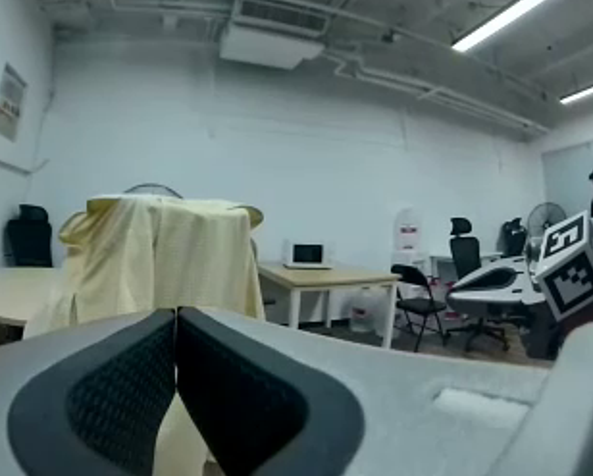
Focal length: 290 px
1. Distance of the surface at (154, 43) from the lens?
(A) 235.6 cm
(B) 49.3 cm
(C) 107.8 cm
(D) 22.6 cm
A
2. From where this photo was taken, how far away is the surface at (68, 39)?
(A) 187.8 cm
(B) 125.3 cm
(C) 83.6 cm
A
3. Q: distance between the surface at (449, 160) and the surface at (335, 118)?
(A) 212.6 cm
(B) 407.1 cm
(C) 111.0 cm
A
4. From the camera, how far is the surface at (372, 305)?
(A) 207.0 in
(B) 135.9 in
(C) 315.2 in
B
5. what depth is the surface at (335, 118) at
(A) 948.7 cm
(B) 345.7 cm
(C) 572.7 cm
B
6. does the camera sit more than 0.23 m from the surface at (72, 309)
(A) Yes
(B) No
A
